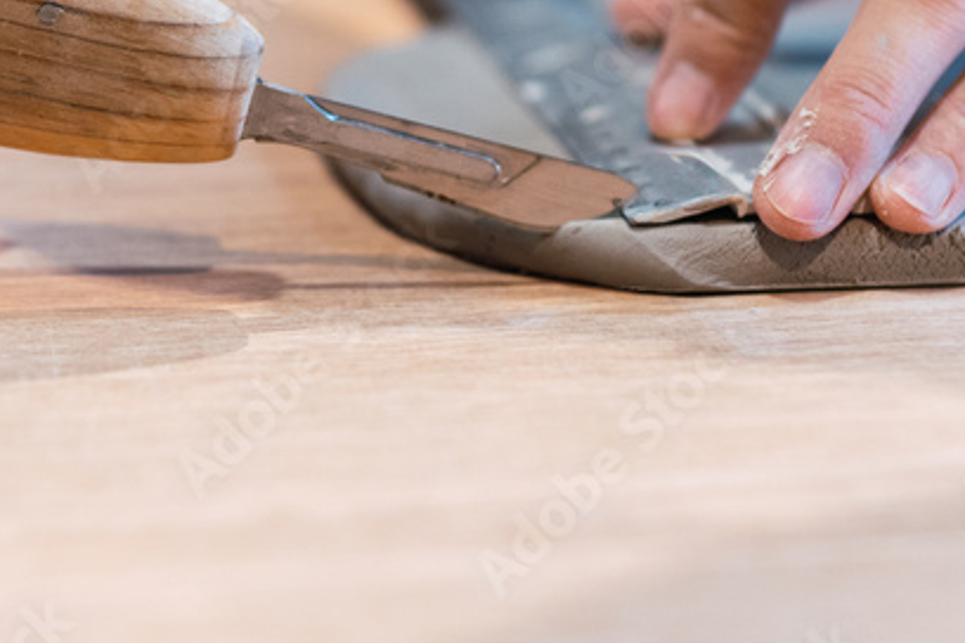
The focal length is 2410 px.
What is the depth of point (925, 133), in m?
0.375
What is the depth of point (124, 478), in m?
0.299
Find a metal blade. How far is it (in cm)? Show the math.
Position in the image: (441, 161)
Edges: (251, 109), (625, 199)
Apparent span = √((625 - 251)² + (199 - 109)²) = 385 px
True span ≈ 5.7 cm
Distance from the camera = focal length × true span / apparent span = 2410 × 5.7 / 385 = 35.7 cm
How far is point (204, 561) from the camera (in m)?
0.282
